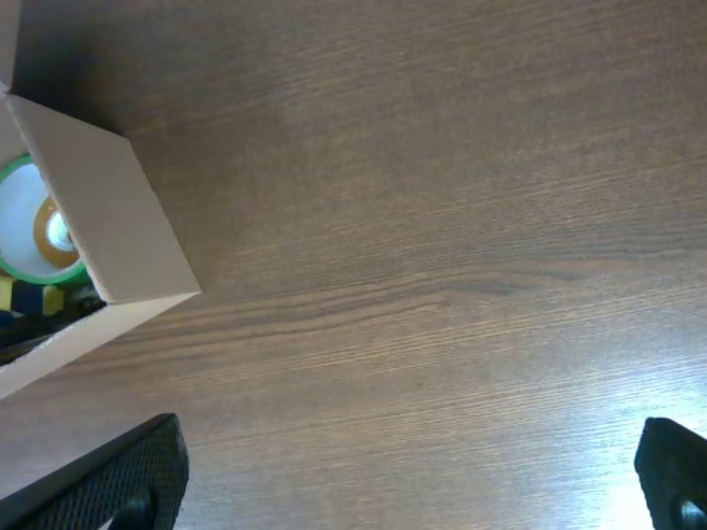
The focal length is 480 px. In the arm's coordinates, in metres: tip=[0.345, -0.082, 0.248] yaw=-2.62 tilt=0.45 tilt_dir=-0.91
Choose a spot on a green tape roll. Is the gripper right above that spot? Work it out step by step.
Green tape roll: pixel (18, 192)
Where the gripper would land: (441, 315)
Offset right in the image ≈ -0.302 m
Offset up in the image ≈ 0.089 m
Image right, in the arm's axes = (cos(yaw), sin(yaw)) = (cos(-2.62), sin(-2.62)) = (-0.867, -0.498)
Image up, in the arm's axes = (-sin(yaw), cos(yaw)) = (0.498, -0.867)
Move = offset right × image right + offset up × image up = -0.302 × (-0.867, -0.498) + 0.089 × (0.498, -0.867) = (0.306, 0.073) m
Goal = tip + move = (0.345, -0.082) + (0.306, 0.073) = (0.651, -0.009) m
Length of the move = √(0.306² + 0.073²) = 0.315 m
Lined up (within 0.02 m)? 0.315 ≥ 0.02, so no
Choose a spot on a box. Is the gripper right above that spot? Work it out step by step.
Box: pixel (2, 127)
Where the gripper would land: (441, 315)
Offset right in the image ≈ -0.275 m
Offset up in the image ≈ 0.123 m
Image right, in the arm's axes = (cos(yaw), sin(yaw)) = (cos(-2.62), sin(-2.62)) = (-0.867, -0.498)
Image up, in the arm's axes = (-sin(yaw), cos(yaw)) = (0.498, -0.867)
Move = offset right × image right + offset up × image up = -0.275 × (-0.867, -0.498) + 0.123 × (0.498, -0.867) = (0.300, 0.030) m
Goal = tip + move = (0.345, -0.082) + (0.300, 0.030) = (0.645, -0.052) m
Length of the move = √(0.300² + 0.030²) = 0.301 m
Lined up (within 0.02 m)? 0.301 ≥ 0.02, so no
